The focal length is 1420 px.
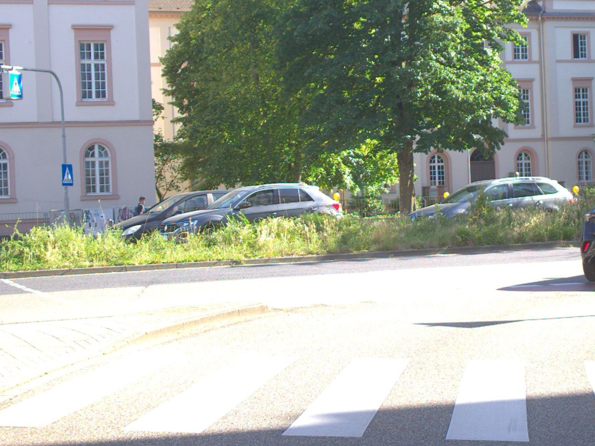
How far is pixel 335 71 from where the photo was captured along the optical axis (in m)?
50.9

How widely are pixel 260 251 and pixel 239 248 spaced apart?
0.43 metres

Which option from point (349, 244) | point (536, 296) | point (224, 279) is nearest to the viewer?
point (536, 296)

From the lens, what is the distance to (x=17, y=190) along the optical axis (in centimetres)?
6174

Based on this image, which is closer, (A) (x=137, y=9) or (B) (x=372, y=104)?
(B) (x=372, y=104)

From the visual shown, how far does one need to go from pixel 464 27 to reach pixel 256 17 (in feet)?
33.5

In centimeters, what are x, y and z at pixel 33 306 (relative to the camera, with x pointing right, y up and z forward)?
(-363, -114, 1967)

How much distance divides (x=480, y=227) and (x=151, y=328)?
1637 centimetres

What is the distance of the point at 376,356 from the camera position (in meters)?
13.1

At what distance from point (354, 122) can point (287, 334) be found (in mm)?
35572

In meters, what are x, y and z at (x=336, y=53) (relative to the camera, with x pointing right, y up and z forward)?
(1.49, 6.40, 54.19)

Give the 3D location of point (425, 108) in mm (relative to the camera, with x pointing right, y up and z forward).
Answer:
(4696, 4175, 52134)

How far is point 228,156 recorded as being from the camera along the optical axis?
196 ft

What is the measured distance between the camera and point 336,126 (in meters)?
56.7

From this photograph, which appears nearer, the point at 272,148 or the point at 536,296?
the point at 536,296

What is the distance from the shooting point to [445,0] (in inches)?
1960

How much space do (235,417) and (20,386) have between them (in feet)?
7.21

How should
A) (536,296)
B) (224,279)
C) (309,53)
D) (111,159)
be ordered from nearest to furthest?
(536,296), (224,279), (309,53), (111,159)

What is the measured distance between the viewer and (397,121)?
50041 mm

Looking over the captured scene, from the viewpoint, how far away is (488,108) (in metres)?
50.3

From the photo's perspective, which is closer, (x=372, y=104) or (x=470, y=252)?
(x=470, y=252)

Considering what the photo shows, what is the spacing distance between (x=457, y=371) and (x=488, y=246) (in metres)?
18.2

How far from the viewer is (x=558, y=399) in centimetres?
1057
